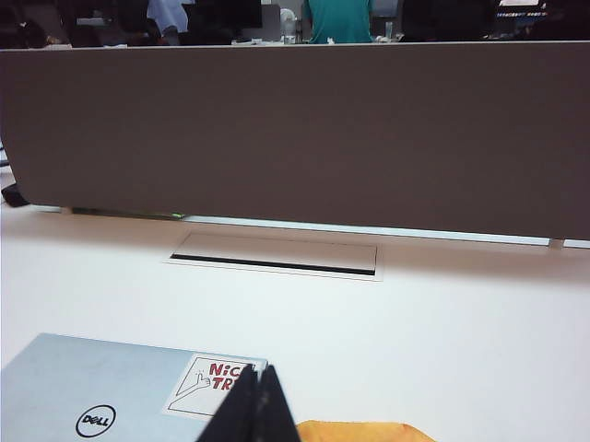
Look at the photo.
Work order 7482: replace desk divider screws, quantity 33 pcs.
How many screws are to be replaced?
33 pcs
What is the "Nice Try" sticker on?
A light blue-grey Dell laptop lid
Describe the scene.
A white desk with a dark brown divider panel along its back edge, and a rectangular flap with a black slot set into the desktop. A closed Dell laptop with a sticker lies at the lower left, and part of an orange-yellow object shows at the bottom beside a dark gripper finger. Beyond the divider is a cluttered room with someone in a teal top.
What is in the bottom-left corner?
A closed Dell laptop
Which one is less deep in the scene, the spot at pixel (107, 226) or the spot at pixel (528, 355)?
the spot at pixel (528, 355)
